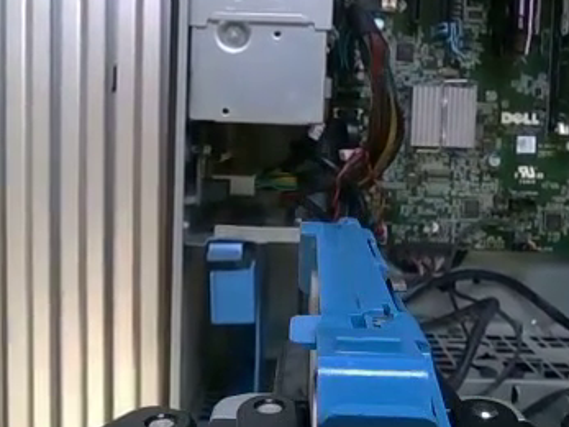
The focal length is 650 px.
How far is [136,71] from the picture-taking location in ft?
1.563

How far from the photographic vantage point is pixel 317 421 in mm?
104

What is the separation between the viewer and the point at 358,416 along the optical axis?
10.1 cm

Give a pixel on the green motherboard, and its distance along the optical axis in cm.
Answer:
(548, 45), 44.1 cm

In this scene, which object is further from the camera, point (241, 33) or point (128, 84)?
point (128, 84)

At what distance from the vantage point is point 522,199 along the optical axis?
0.453 m

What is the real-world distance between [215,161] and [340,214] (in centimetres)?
10.2

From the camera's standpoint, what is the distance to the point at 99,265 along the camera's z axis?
1.616 feet

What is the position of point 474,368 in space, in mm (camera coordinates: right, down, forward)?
(118, 96, 406)

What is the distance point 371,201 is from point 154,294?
0.578 ft

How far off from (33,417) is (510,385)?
349 mm

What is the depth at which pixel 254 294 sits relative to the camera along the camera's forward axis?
327mm

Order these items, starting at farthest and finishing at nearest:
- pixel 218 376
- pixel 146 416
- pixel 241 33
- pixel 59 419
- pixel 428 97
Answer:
pixel 59 419
pixel 428 97
pixel 218 376
pixel 241 33
pixel 146 416

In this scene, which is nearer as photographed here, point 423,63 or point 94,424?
point 423,63

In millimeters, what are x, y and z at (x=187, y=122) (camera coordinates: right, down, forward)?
(-46, -44, 310)

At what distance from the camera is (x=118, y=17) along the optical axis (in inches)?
18.55

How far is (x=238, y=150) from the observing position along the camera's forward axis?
14.72 inches

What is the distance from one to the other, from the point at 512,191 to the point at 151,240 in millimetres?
265
